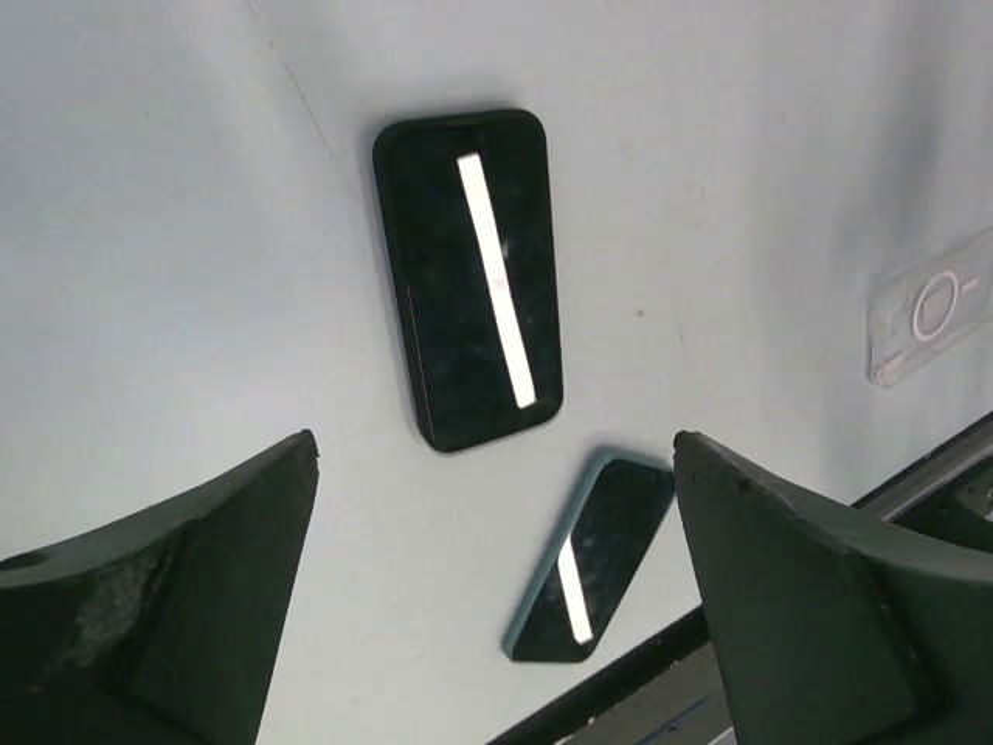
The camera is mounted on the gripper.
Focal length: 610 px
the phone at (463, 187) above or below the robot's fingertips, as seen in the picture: above
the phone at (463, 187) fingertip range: 5.6 inches
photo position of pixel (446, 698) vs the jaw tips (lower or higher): lower
